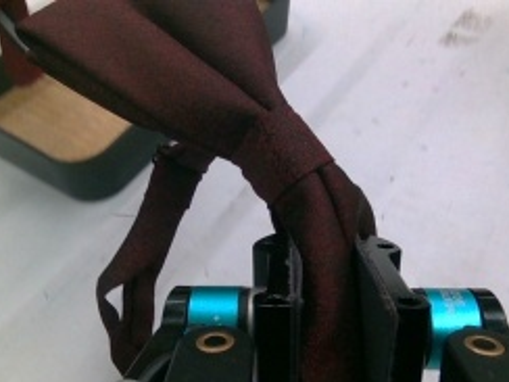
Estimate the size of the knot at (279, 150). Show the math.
Real size ≈ 1.5 cm
Edge pixels: (247, 177), (307, 129)
Apparent size = √((307 − 247)² + (177 − 129)²) = 77 px
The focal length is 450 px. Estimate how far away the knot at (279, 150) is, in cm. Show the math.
Depth = focal length × real size ÷ apparent size = 450 × 1.5 ÷ 77 = 8.8 cm
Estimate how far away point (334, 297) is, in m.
0.09
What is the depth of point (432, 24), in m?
0.33
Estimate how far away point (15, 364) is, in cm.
18.3
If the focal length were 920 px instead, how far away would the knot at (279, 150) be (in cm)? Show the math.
Depth = focal length × real size ÷ apparent size = 920 × 1.5 ÷ 77 = 17.9 cm
